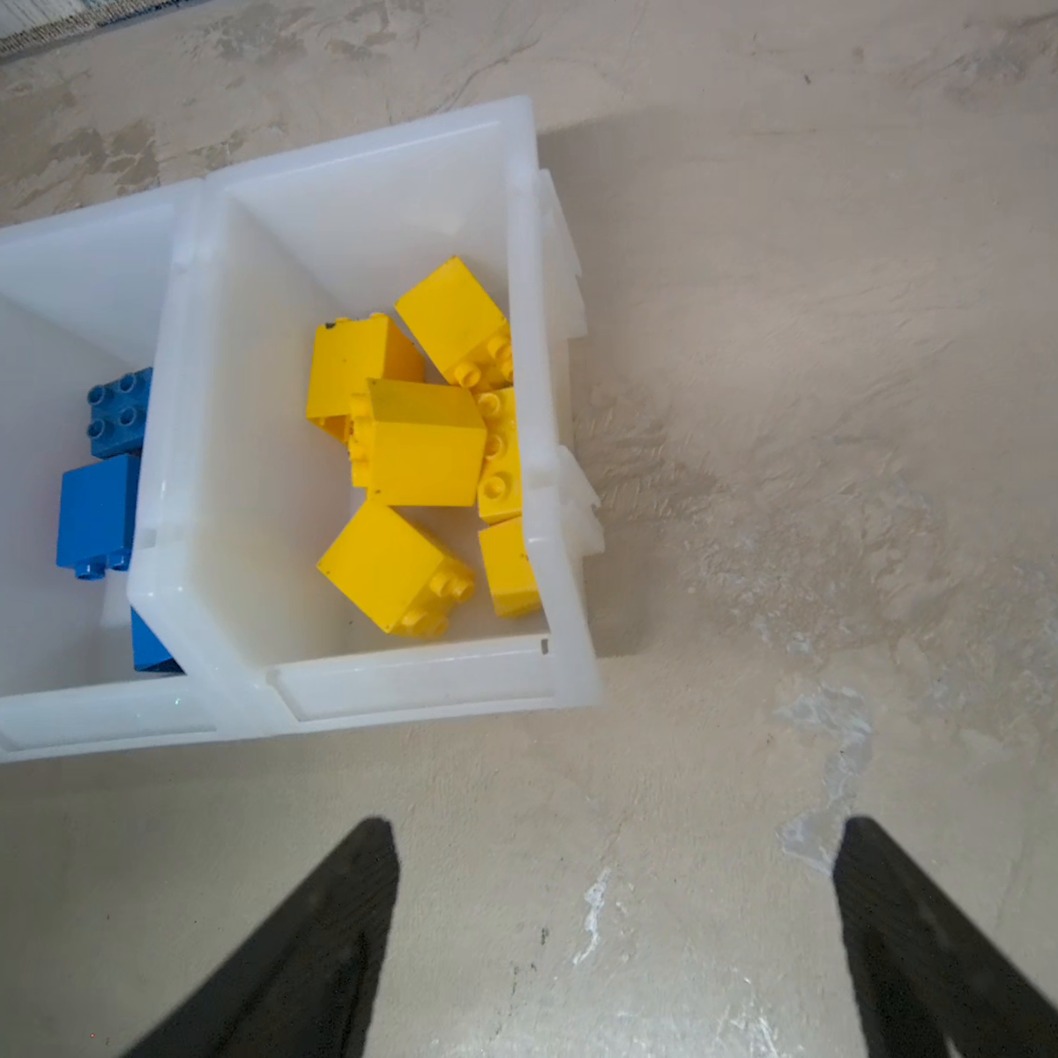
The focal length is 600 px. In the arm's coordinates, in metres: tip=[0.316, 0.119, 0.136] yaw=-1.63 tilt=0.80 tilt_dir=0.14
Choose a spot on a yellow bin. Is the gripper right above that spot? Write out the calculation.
Yellow bin: pixel (367, 677)
Spot straight below the gripper: (680, 785)
Error right in the image ≈ -0.094 m
Error up in the image ≈ 0.033 m
Image right, in the arm's axes = (cos(yaw), sin(yaw)) = (cos(-1.63), sin(-1.63)) = (-0.059, -0.998)
Image up, in the arm's axes = (-sin(yaw), cos(yaw)) = (0.998, -0.059)
Move = error right × image right + error up × image up = -0.094 × (-0.059, -0.998) + 0.033 × (0.998, -0.059) = (0.038, 0.092) m
Target = tip + move = (0.316, 0.119) + (0.038, 0.092) = (0.354, 0.211) m
Length of the move = √(0.038² + 0.092²) = 0.100 m
Lined up (within 0.02 m)? 0.100 ≥ 0.02, so no
